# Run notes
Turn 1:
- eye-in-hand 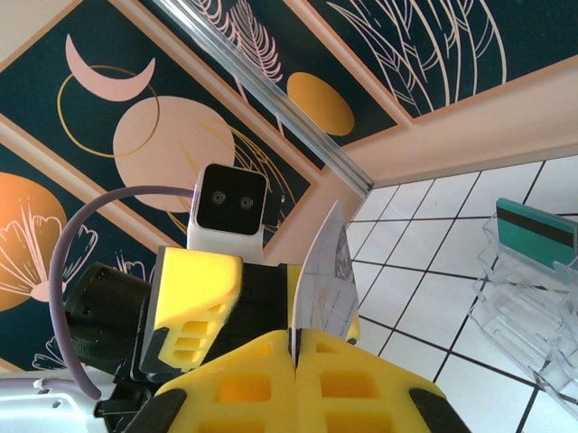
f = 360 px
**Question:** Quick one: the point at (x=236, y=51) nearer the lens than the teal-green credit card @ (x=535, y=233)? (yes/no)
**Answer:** no

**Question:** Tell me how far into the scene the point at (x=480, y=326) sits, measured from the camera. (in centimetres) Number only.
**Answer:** 40.4

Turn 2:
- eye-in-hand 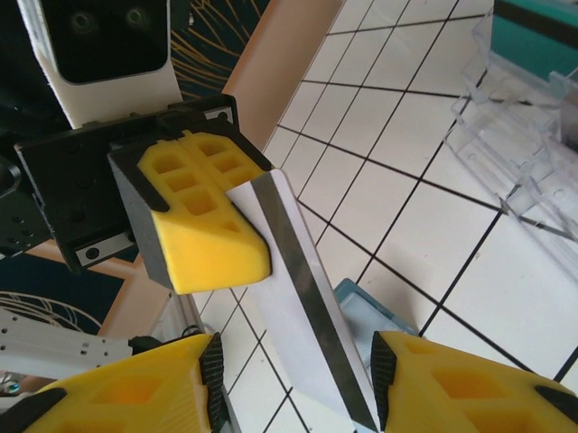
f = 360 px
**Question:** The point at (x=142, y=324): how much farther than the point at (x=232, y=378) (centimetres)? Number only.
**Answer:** 32.4

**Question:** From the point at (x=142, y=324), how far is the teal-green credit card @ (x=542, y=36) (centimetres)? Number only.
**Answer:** 90.2

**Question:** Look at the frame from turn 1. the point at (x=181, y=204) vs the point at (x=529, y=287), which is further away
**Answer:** point at (x=181, y=204)

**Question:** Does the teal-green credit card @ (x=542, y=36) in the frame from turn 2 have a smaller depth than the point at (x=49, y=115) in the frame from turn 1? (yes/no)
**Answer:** yes

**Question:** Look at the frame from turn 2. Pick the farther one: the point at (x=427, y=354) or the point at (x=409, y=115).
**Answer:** point at (x=409, y=115)

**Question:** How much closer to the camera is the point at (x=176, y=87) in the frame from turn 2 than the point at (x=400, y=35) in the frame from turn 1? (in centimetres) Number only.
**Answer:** 35.9

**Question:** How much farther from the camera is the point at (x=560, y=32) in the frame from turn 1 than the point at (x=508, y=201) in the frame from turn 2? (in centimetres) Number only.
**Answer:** 8.4

